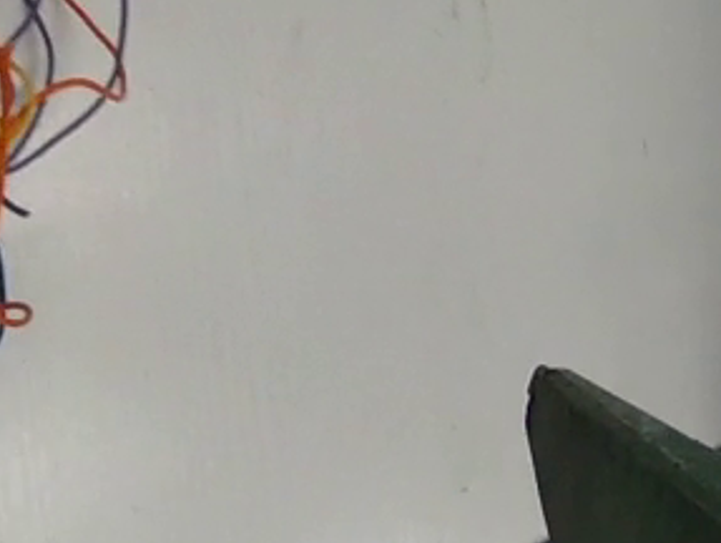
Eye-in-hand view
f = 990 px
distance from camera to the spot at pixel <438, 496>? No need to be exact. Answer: 0.40 meters
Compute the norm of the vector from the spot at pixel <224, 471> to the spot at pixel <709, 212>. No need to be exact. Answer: 0.31 meters
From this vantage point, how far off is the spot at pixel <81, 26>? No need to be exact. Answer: 0.28 meters
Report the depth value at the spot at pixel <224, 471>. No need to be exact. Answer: 0.33 meters
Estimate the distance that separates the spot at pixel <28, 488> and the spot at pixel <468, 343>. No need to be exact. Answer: 0.19 meters
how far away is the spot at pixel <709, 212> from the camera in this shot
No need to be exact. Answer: 0.52 meters
